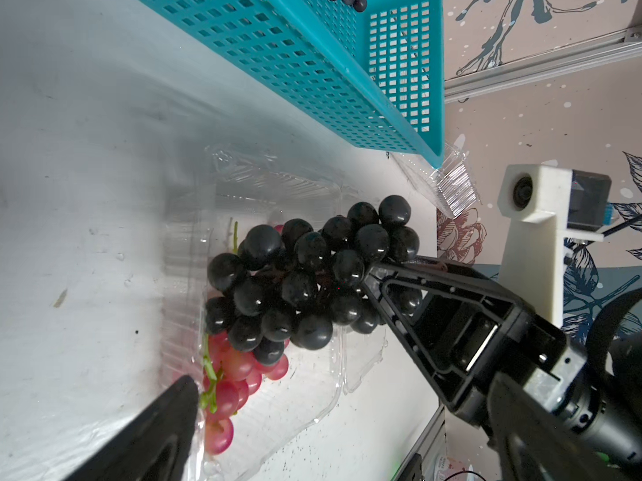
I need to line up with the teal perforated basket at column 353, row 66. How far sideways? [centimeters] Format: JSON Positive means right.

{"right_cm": 0.7}

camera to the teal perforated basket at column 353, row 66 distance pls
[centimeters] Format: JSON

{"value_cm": 17.5}

